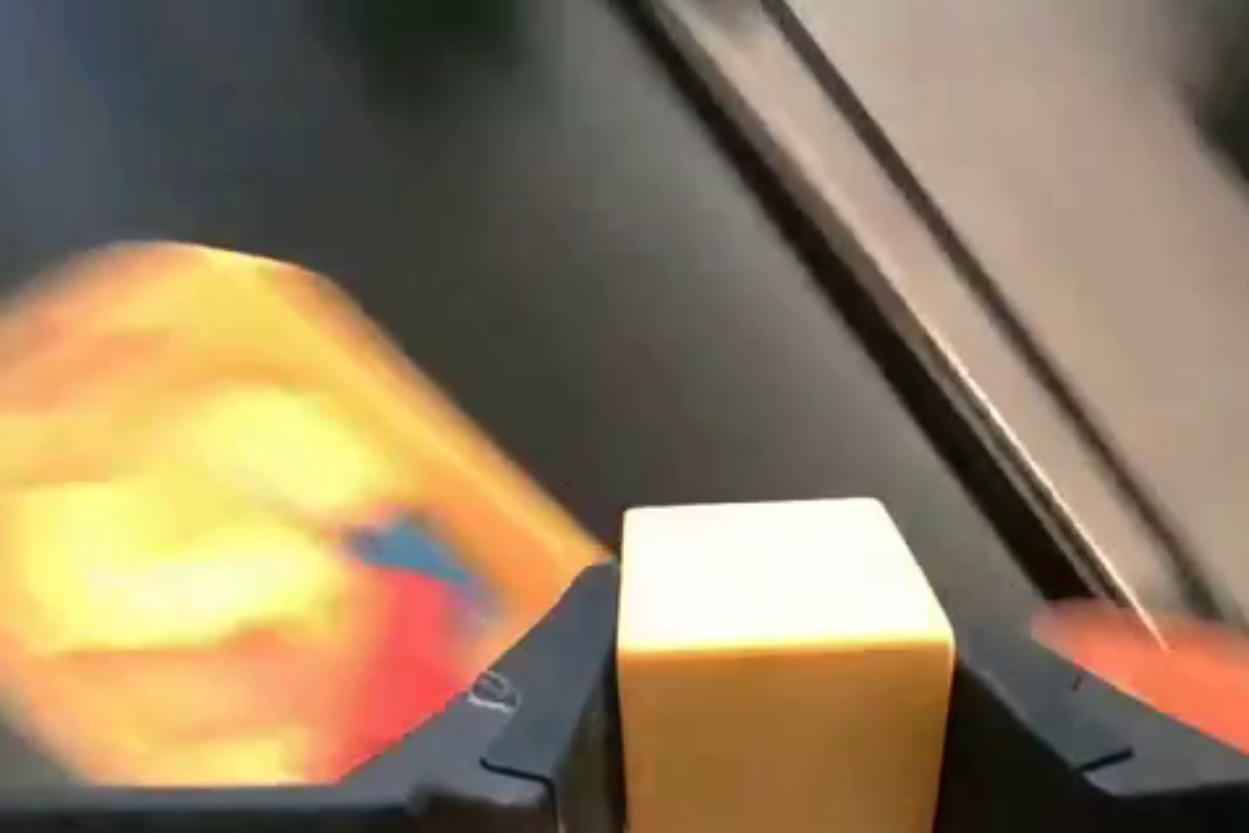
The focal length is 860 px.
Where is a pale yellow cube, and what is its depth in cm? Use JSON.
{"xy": [786, 632], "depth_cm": 7.8}
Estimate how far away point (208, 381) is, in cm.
32.0
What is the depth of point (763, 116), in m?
0.488
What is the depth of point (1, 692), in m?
0.290
